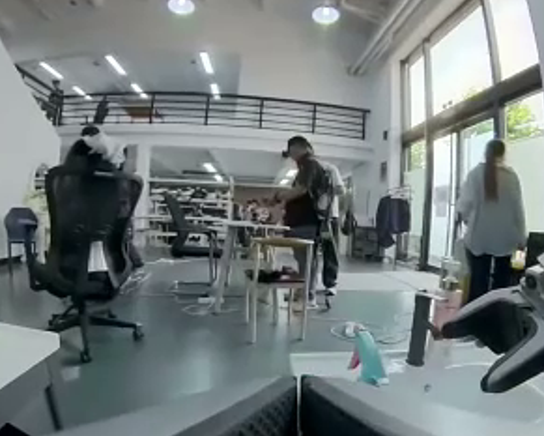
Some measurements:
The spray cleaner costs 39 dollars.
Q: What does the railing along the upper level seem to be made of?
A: The railing seems to be made of dark metal.
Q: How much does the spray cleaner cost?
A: The spray cleaner costs 39 dollars.
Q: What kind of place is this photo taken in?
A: It is a large, high-ceilinged indoor workspace with desks, chairs and tall windows.
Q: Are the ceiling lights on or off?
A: They are on.
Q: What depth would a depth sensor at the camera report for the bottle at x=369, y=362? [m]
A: 0.30
